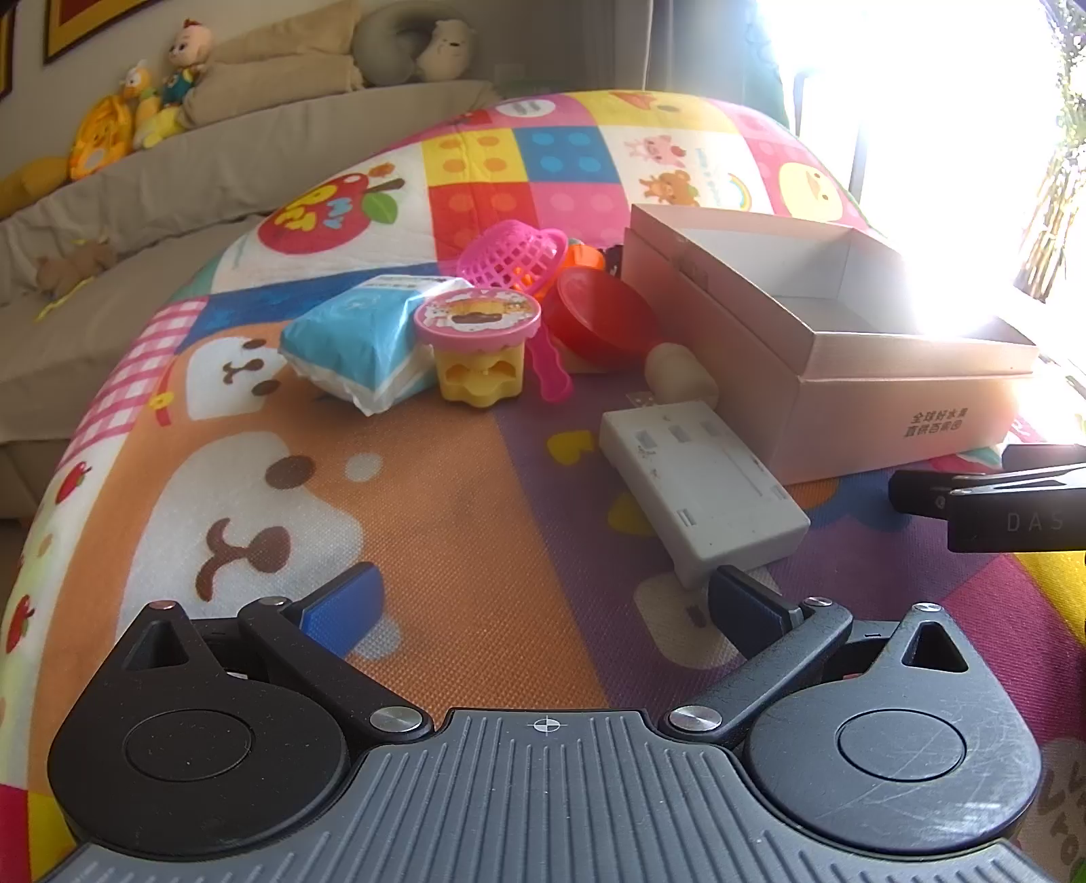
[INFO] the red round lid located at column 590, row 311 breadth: 2.3 inches
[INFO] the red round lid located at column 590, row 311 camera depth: 9.6 inches
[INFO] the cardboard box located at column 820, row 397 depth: 6.3 inches
